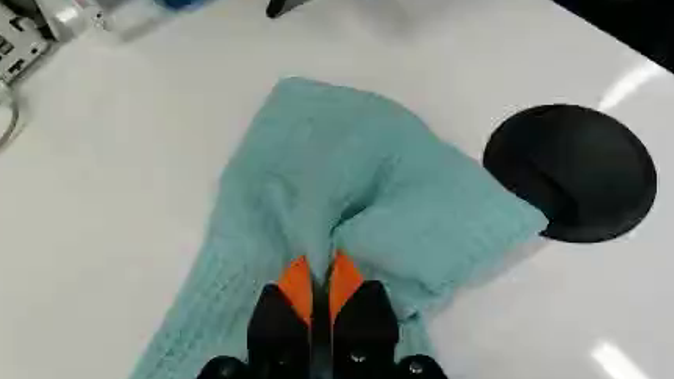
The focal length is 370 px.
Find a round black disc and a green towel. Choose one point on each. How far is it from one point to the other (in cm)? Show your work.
Round black disc: pixel (570, 174), depth ~ 21.4 cm
Green towel: pixel (318, 146), depth ~ 23.6 cm
Gap across the image ~ 14.6 cm
Depth gap = 23.6 - 21.4 = 2.2 cm
Total distance = sqrt(gap across the image**2 + depth gap**2) = sqrt(14.6**2 + 2.2**2) = 14.8 cm
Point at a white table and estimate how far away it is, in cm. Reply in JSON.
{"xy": [7, 334], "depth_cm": 23.7}
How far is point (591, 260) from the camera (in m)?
0.20
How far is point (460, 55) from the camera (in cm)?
26.0
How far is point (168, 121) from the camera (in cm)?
28.6
